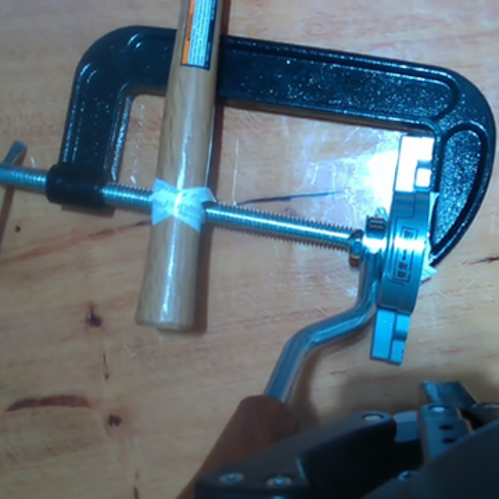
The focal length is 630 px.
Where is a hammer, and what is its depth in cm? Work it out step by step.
Pixel: (165, 309)
Endpoints: (156, 161), (209, 166)
Apparent size = √((209 − 156)² + (166 − 161)²) = 53 px
Real size ≈ 3.3 cm
Distance from the camera = focal length × real size ÷ apparent size = 630 × 3.3 ÷ 53 = 39.2 cm
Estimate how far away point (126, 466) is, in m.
0.448
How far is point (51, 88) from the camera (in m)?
0.459
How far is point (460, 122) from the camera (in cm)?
42.4
